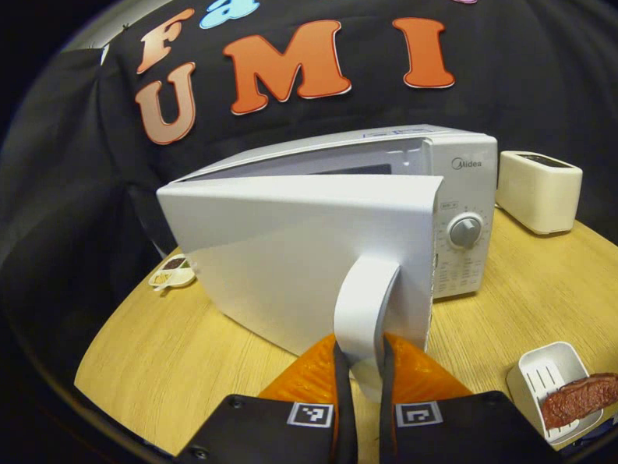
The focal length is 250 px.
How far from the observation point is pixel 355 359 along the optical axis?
0.106m

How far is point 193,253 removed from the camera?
0.283 metres

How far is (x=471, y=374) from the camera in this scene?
0.609 ft

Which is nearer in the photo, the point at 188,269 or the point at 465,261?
the point at 465,261

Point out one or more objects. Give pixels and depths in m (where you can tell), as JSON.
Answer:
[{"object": "door handle", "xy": [363, 304], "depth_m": 0.098}, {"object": "table", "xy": [562, 292], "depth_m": 0.210}, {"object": "white tray", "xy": [546, 378]}, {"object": "meat", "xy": [593, 396]}, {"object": "microwave oven", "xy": [328, 246], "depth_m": 0.129}]

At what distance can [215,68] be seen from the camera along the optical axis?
1.926ft

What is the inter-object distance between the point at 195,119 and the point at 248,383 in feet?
2.712

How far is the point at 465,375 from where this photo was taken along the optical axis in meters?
0.188

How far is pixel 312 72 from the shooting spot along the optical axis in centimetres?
57.8

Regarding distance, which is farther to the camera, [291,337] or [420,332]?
[291,337]

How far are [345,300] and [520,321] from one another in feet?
0.952

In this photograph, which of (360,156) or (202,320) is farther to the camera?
(202,320)

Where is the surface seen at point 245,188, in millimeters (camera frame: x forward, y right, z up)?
(159, -42, 32)

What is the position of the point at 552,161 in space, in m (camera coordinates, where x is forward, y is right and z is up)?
(0.287, 0.459, 0.157)

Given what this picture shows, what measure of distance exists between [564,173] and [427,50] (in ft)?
1.792

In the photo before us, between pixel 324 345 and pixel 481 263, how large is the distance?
0.822ft

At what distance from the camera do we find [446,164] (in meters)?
0.204

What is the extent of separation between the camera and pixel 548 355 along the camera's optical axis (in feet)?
0.455
